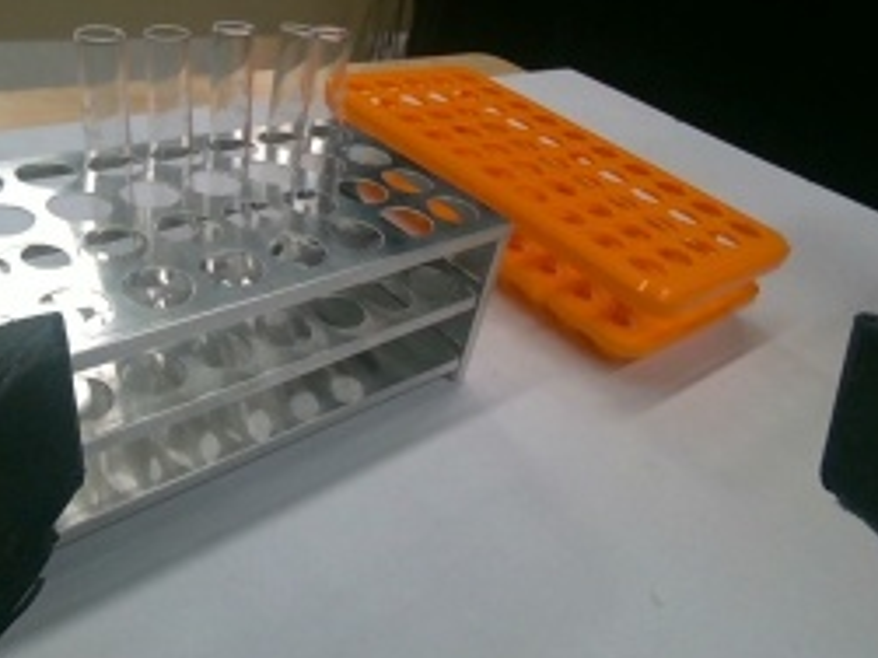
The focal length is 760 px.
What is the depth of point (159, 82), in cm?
25.4
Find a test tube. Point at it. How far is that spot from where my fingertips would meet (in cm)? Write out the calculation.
Where the fingertips would meet: at (438, 339), depth ≈ 11.2 cm
Test tube: at (173, 75), depth ≈ 25.4 cm
Ahead = object depth − fingertip depth = 25.4 − 11.2 = 14.2 cm
Right of the fingertips ≈ -7.6 cm
Down from the fingertips ≈ -8.6 cm
Total distance = √(ahead² + right² + down²) = √(14.2² + (-7.6)² + (-8.6)²) = 18.3 cm
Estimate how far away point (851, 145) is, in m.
1.043
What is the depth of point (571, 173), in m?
0.393
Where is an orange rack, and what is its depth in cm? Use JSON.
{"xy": [634, 257], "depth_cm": 32.9}
